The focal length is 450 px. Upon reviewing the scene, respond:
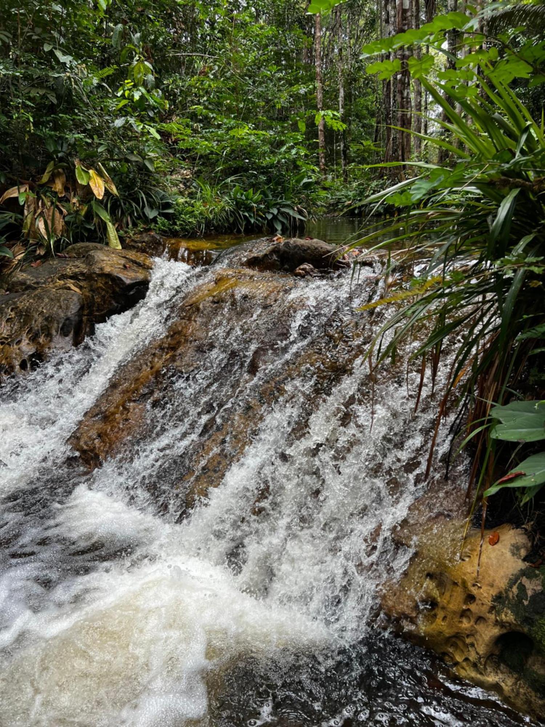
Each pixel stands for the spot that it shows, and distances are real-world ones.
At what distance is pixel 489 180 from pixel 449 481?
142 centimetres

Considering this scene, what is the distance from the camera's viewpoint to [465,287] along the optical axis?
1.71 meters

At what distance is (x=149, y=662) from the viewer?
2.01 metres

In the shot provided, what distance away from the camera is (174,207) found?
6.73 meters

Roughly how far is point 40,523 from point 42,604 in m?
0.74

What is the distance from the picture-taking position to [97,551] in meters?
2.72

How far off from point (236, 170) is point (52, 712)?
7417mm

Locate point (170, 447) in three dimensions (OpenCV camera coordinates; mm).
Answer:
(-791, 653, 3480)

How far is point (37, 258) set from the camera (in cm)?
568

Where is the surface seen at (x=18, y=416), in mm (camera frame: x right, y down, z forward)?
(-2367, 493, 4184)

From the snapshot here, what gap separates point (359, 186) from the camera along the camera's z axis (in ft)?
43.4

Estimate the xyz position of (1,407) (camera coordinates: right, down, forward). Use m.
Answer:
(-2.57, 0.42, 4.26)

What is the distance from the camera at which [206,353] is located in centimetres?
411

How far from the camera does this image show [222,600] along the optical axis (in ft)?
7.73

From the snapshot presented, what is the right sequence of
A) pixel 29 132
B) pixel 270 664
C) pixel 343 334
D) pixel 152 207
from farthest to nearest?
pixel 152 207 → pixel 29 132 → pixel 343 334 → pixel 270 664

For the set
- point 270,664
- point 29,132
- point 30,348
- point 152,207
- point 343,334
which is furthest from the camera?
point 152,207

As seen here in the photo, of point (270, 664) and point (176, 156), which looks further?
point (176, 156)

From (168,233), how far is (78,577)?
16.9 feet

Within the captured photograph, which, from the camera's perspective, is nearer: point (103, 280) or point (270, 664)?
point (270, 664)

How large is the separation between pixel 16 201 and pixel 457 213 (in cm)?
603

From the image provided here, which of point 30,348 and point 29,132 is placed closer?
point 30,348

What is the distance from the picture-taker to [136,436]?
3691mm

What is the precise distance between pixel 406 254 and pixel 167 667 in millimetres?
2109
